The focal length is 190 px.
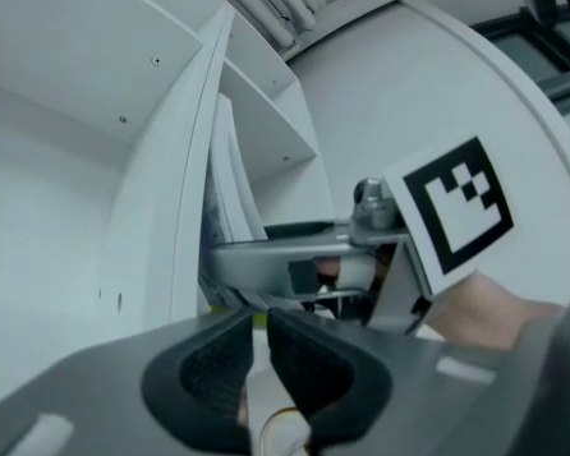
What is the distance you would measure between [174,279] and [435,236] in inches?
5.12

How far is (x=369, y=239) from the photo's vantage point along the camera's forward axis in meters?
0.094

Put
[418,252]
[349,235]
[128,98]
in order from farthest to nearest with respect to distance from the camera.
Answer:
[128,98] > [349,235] > [418,252]

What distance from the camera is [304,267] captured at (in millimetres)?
113

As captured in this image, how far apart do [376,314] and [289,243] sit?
0.210 feet

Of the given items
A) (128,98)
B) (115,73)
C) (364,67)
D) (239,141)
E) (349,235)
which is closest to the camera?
(349,235)

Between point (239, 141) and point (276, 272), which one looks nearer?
point (276, 272)

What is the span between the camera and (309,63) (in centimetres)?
97.9

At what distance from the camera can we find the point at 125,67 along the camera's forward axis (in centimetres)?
15.0

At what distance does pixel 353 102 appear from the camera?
0.742 meters

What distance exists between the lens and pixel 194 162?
4.73 inches

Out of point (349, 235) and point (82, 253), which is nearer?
point (349, 235)

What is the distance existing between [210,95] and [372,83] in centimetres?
89.7

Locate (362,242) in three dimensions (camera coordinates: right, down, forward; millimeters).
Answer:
(40, 7, 97)

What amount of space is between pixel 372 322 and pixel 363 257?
1.46 inches

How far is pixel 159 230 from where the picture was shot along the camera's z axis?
91mm

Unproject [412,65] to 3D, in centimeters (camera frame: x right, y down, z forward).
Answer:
(58.3, -68.7, 60.7)

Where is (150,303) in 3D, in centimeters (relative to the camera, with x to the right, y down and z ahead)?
(-6.6, 3.9, 7.9)

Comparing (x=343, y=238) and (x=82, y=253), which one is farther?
(x=82, y=253)

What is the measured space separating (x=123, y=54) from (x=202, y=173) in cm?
22.5

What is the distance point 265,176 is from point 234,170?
0.275 m

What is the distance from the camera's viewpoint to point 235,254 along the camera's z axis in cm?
12.6

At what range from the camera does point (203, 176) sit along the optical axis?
0.410 feet
